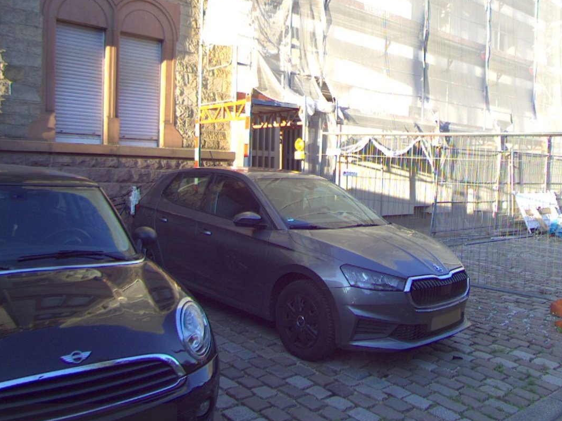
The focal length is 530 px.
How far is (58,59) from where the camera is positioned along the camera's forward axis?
8152 millimetres

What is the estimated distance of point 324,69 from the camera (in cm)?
1119

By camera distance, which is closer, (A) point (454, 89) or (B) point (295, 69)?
(B) point (295, 69)

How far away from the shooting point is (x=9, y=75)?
7.53 meters

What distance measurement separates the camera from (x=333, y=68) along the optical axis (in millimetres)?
11356

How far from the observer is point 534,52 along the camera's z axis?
17066 mm

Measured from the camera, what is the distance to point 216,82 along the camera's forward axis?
9.74 m

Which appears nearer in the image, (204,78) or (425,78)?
(204,78)

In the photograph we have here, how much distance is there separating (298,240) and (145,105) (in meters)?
5.72

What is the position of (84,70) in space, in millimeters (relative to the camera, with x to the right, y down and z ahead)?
(-3148, -2154, 8405)

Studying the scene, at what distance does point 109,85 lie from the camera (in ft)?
27.9

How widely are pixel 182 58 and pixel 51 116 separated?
2483 millimetres

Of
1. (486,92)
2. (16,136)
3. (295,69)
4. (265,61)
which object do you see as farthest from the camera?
(486,92)

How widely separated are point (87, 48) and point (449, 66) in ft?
30.2

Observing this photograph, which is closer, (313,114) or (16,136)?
(16,136)

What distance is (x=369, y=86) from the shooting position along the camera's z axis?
9.83m

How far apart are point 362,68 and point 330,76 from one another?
1.10 metres

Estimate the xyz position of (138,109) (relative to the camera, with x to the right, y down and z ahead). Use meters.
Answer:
(-2.44, -1.68, 9.05)

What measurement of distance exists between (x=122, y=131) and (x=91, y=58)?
4.05 feet

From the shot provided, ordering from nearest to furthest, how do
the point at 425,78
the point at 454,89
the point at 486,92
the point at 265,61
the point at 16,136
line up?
the point at 16,136, the point at 265,61, the point at 425,78, the point at 454,89, the point at 486,92

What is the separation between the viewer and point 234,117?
8.22m

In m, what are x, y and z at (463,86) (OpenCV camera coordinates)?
(5.15, -3.35, 14.59)

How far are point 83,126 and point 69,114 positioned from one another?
0.91ft
